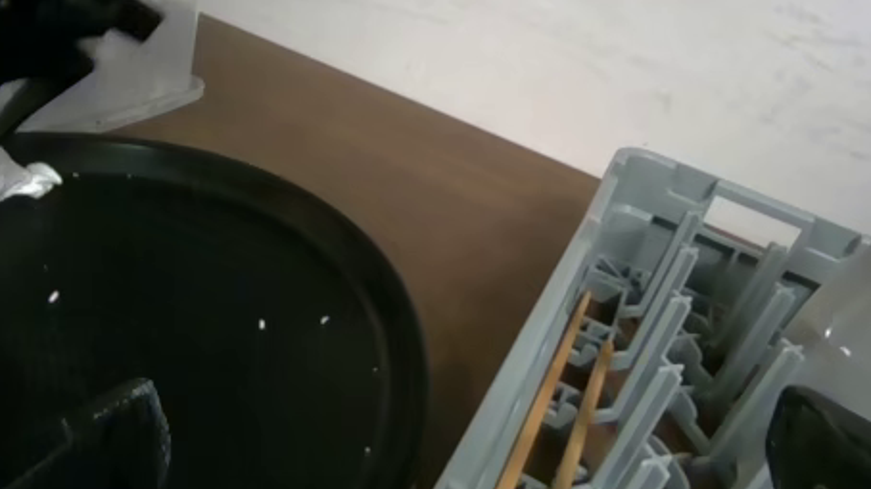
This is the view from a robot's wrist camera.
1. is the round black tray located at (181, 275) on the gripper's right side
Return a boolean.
False
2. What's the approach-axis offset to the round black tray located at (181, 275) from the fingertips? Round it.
23 centimetres
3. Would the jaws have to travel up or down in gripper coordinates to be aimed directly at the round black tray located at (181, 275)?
Down
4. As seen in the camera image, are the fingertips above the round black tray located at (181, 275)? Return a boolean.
False
